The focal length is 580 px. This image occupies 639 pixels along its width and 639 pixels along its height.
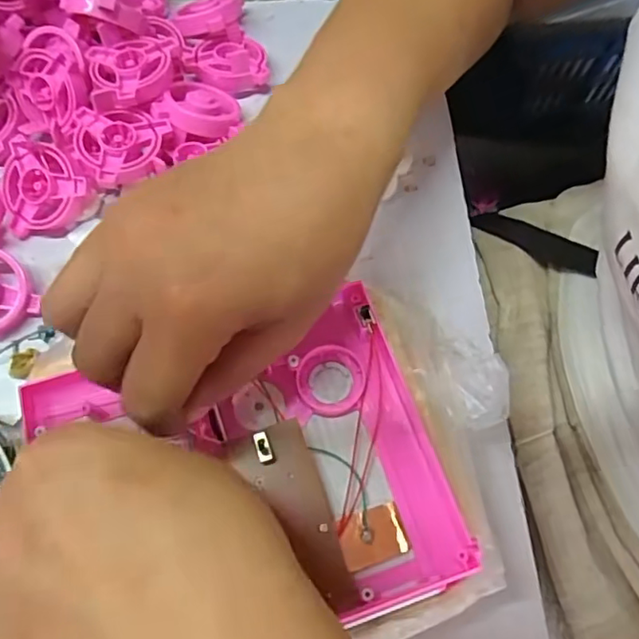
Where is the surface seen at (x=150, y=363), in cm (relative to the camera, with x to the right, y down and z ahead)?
(-5.3, 1.4, 18.0)

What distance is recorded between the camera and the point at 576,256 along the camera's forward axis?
382 millimetres

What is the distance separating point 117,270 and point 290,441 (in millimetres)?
108

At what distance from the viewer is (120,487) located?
0.154m

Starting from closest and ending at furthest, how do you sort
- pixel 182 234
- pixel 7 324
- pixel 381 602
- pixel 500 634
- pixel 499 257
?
pixel 182 234 < pixel 381 602 < pixel 500 634 < pixel 7 324 < pixel 499 257

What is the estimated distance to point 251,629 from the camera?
127 millimetres

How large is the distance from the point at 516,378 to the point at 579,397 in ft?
0.125

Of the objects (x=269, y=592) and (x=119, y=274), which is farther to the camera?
(x=119, y=274)

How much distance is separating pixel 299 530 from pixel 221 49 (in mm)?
308

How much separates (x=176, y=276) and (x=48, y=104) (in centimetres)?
24.8

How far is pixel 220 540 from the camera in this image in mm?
143

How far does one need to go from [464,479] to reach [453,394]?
0.037 meters

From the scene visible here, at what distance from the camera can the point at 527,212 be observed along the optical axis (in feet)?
1.462

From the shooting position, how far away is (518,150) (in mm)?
991

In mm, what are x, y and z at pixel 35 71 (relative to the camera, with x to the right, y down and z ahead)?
(-174, -152, 343)

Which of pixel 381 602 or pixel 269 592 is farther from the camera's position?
pixel 381 602

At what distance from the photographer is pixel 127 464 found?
0.162 m

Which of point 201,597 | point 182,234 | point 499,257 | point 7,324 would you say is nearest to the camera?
point 201,597

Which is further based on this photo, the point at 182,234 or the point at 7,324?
the point at 7,324

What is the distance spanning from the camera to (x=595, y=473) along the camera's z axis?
35.2 cm

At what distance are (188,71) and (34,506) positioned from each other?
0.988 feet

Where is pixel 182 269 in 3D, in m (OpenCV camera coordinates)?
(-0.041, -0.015, 0.170)

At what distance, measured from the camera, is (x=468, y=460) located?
261 mm
